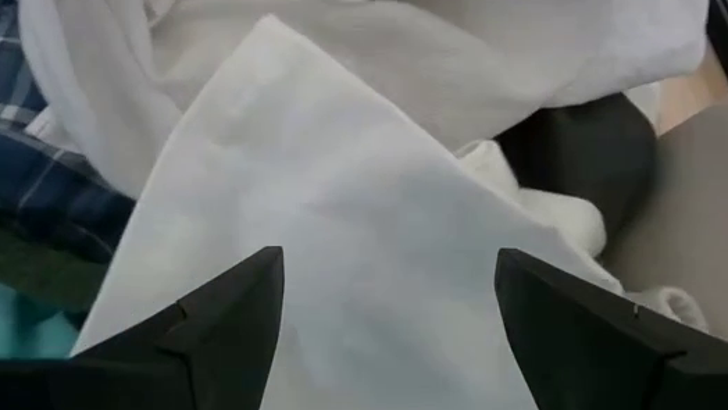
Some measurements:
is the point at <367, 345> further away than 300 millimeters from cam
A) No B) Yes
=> A) No
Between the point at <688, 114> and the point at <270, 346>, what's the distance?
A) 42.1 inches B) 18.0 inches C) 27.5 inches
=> B) 18.0 inches
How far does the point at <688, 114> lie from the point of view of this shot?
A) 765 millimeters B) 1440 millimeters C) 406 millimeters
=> C) 406 millimeters
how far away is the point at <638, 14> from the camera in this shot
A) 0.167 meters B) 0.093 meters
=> A) 0.167 meters
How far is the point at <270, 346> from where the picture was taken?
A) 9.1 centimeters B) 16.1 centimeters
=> A) 9.1 centimeters
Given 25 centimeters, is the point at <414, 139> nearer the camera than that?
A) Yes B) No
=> A) Yes
